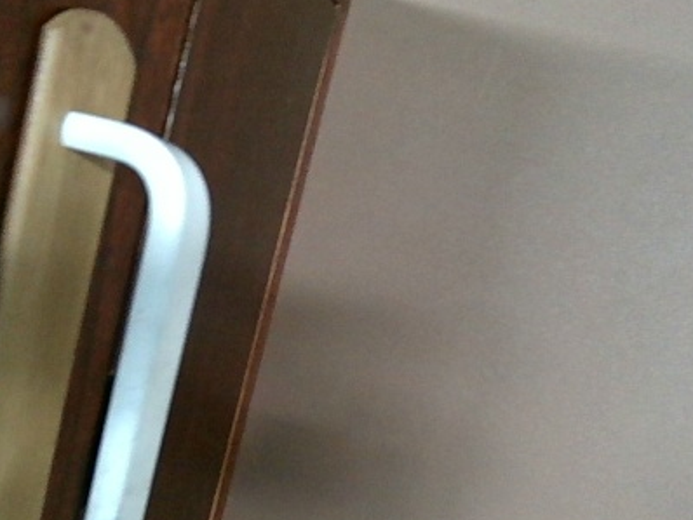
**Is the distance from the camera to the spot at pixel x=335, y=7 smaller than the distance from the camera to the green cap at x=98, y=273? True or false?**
I'd need a view that shows the green cap, and this one doesn't.

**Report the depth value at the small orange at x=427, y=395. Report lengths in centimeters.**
I can't tell, because I don't see any small orange.

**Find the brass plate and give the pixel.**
x=30, y=357

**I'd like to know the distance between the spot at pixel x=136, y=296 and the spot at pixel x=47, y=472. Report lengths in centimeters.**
approximately 6.1 cm

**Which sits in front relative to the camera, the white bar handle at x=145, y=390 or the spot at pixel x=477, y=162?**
the white bar handle at x=145, y=390

